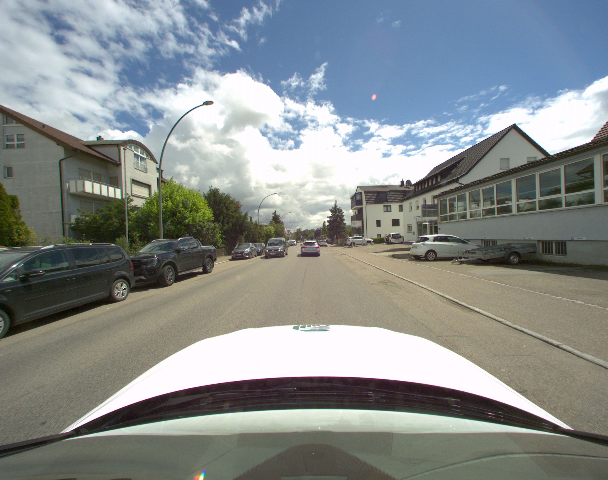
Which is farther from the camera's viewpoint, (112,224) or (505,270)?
(112,224)

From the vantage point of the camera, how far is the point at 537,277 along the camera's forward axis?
6.97 metres

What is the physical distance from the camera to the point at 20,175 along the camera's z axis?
18242mm

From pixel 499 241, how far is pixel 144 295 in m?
17.2

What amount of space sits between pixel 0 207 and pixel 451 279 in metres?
23.1

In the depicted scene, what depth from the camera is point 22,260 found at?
523 centimetres

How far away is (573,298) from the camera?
4.73 meters

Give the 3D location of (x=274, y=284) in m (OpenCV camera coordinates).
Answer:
(-1.17, 1.57, 7.94)

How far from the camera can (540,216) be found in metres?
10.6

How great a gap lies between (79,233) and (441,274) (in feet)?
87.1

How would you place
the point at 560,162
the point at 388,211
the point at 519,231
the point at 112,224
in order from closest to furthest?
the point at 560,162, the point at 519,231, the point at 112,224, the point at 388,211

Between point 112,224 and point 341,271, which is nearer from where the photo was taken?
point 341,271

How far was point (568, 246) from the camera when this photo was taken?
9.56 m

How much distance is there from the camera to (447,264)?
37.1 ft

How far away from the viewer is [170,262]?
8785 mm

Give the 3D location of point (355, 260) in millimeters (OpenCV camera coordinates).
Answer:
(3415, 1525, 16372)

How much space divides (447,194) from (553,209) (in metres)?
7.66

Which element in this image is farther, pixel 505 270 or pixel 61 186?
pixel 61 186

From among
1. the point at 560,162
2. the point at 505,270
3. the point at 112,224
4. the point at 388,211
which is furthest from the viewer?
the point at 388,211

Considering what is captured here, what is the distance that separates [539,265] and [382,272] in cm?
657

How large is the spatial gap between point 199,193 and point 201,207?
264 cm

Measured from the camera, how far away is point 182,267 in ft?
30.9

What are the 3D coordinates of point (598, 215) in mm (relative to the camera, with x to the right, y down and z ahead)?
(10883, -865, 8521)
